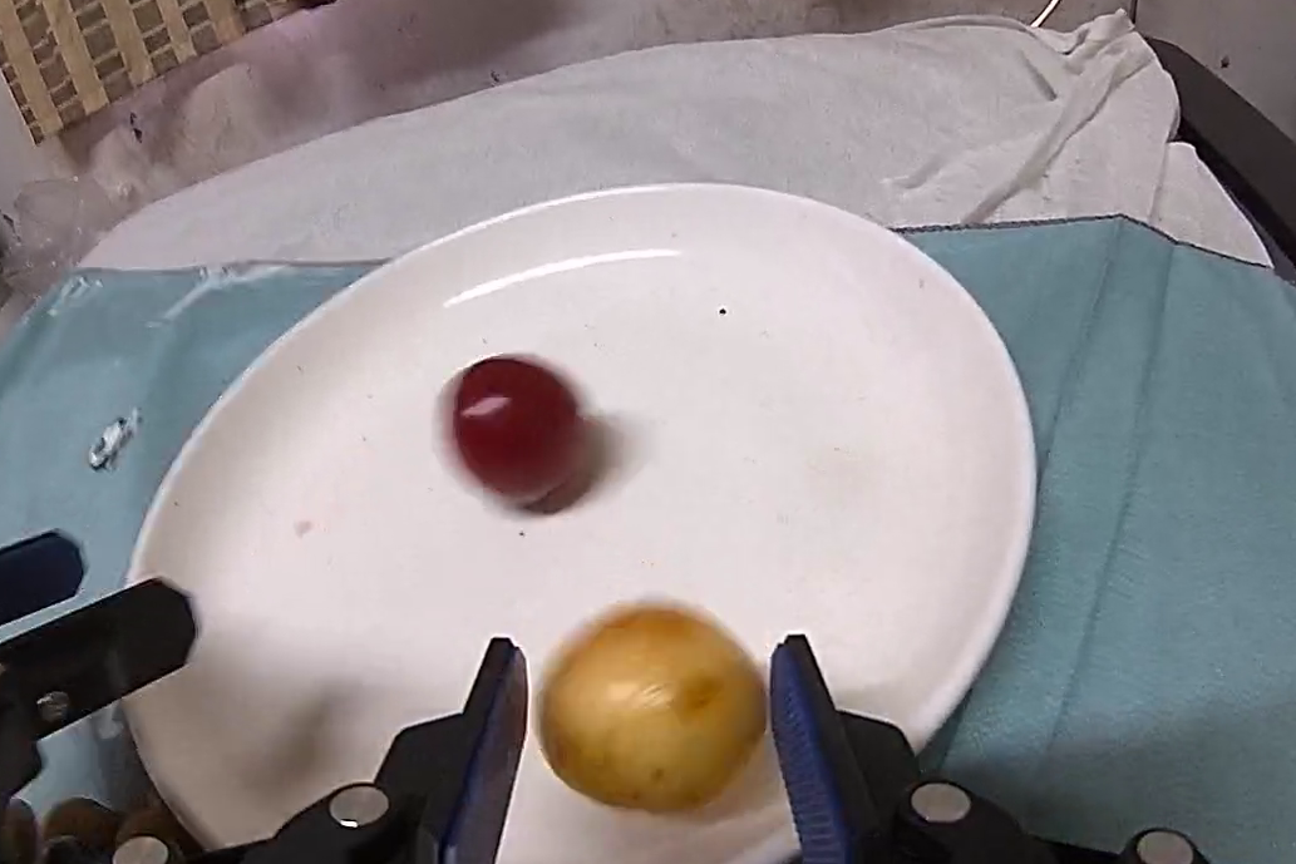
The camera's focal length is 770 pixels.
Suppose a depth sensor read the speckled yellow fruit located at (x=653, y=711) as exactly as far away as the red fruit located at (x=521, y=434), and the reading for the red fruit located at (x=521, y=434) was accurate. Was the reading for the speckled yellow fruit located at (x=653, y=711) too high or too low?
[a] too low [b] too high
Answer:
[b] too high
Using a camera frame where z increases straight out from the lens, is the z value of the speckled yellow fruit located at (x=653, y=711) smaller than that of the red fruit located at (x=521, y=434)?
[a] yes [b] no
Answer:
[a] yes
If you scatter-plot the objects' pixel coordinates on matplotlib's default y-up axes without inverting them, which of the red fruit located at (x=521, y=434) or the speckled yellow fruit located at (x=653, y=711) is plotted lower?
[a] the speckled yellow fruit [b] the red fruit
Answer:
[b] the red fruit
